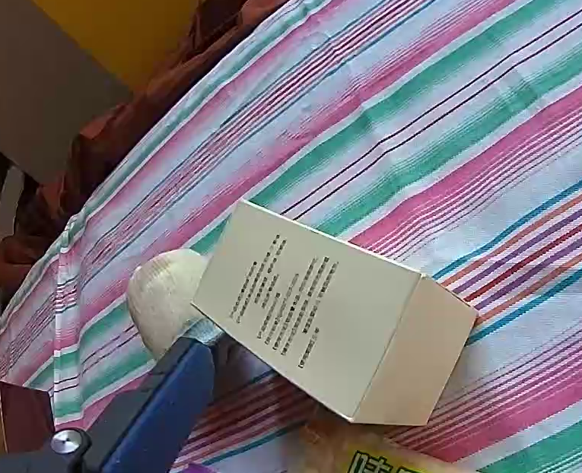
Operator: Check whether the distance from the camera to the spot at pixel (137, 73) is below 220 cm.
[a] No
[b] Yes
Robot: b
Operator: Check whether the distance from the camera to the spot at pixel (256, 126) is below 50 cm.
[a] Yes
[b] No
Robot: a
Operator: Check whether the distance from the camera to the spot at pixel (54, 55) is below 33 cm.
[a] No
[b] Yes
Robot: a
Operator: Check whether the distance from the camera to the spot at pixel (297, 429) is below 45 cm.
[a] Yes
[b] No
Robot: a
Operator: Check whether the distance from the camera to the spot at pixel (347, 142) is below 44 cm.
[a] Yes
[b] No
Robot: a
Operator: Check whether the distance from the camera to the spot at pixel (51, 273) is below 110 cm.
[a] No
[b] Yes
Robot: b
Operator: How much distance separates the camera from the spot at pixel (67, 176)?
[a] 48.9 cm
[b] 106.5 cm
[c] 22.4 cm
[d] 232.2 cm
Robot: a
